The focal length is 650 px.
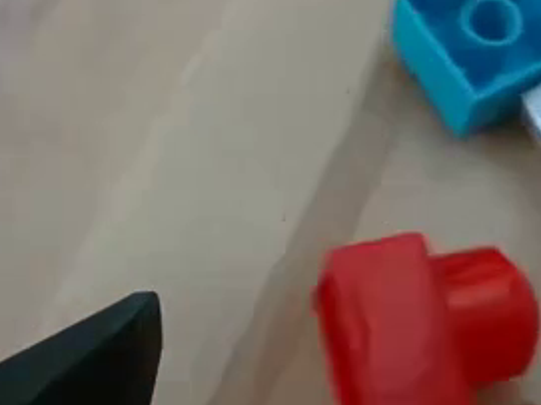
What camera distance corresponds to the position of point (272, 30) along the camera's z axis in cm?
17.1

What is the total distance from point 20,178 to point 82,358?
94 mm

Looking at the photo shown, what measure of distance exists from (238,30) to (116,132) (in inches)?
1.63

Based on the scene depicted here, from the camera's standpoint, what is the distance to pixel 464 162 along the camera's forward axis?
0.505 feet

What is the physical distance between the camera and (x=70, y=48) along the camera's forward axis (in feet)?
0.576

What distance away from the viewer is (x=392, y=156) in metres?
0.156

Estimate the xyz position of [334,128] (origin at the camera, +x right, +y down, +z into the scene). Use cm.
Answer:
(1.6, -1.8, 16.0)

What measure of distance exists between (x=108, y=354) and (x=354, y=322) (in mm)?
45

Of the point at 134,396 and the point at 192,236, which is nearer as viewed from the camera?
the point at 134,396

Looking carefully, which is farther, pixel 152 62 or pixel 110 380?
pixel 152 62

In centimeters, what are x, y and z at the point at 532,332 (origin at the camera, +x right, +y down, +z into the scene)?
(5.0, 2.5, 12.0)

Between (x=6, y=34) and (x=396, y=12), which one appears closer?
(x=396, y=12)

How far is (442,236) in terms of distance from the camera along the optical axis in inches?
5.85

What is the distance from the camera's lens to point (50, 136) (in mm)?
167

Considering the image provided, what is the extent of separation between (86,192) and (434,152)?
3.35 inches

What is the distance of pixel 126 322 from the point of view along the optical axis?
0.094m

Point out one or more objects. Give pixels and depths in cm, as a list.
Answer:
- blue block (486, 32): 14.4 cm
- red block (448, 388): 10.9 cm

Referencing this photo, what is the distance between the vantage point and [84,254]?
156mm
